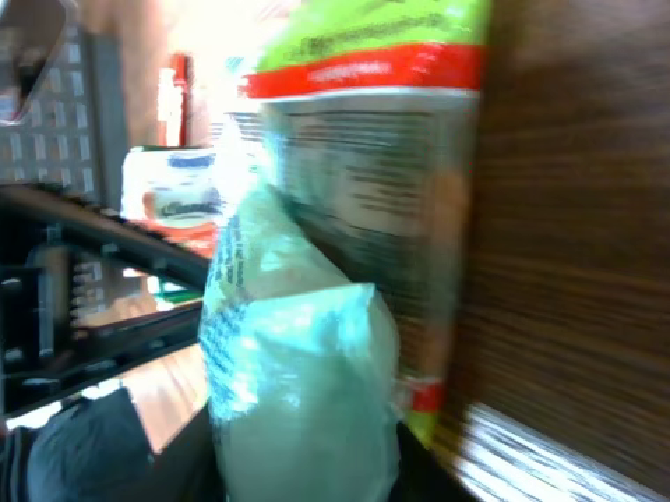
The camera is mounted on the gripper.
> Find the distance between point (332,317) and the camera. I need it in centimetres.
7.8
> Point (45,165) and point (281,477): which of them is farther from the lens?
point (45,165)
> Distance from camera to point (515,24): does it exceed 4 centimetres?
Yes
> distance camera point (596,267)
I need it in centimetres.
8.3
